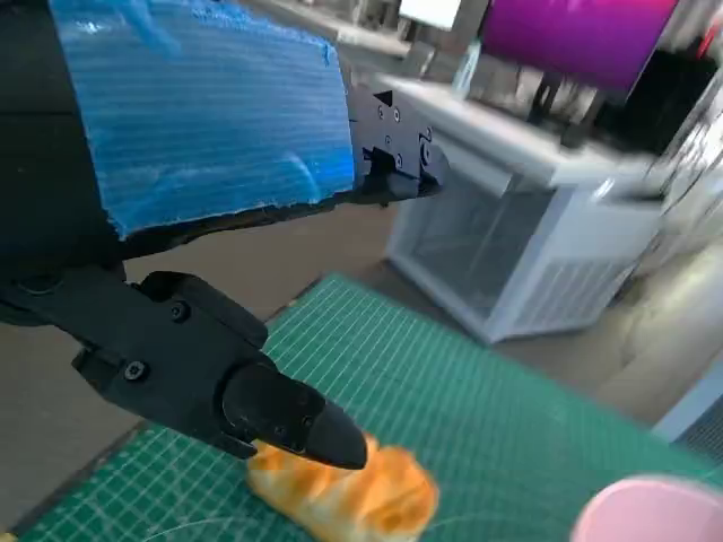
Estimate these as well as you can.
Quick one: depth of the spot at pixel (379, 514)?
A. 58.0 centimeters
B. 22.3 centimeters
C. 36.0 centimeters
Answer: B
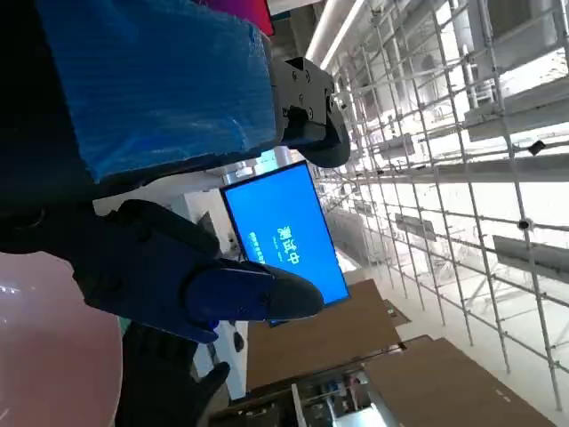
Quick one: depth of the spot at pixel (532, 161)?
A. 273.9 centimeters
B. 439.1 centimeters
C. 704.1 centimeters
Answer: A
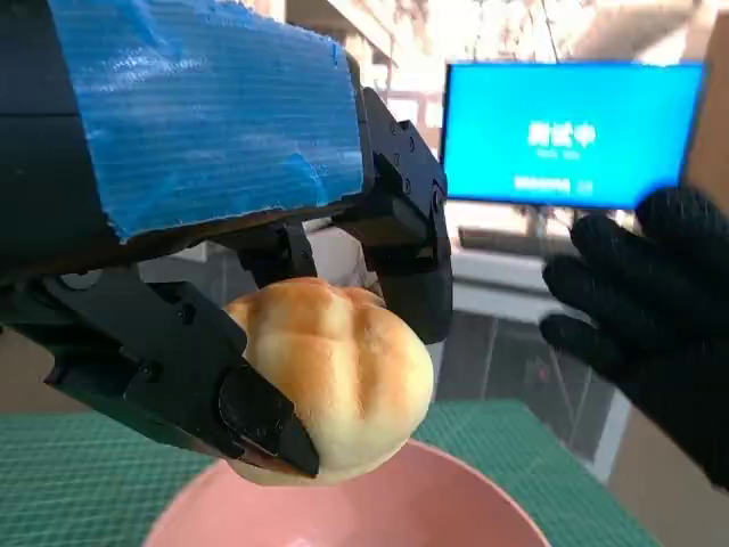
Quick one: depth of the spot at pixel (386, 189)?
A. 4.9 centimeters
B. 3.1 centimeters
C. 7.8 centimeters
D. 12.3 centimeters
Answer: D
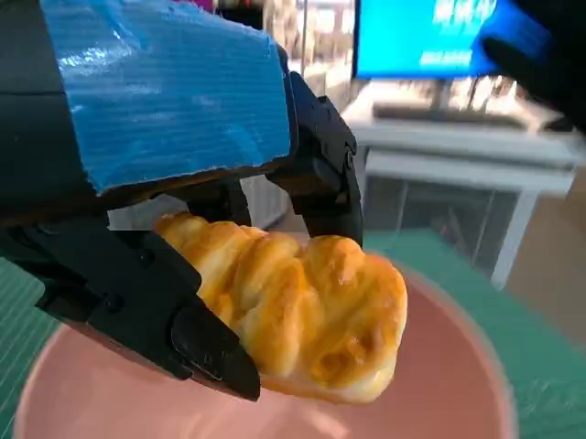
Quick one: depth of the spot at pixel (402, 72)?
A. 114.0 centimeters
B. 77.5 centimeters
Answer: A
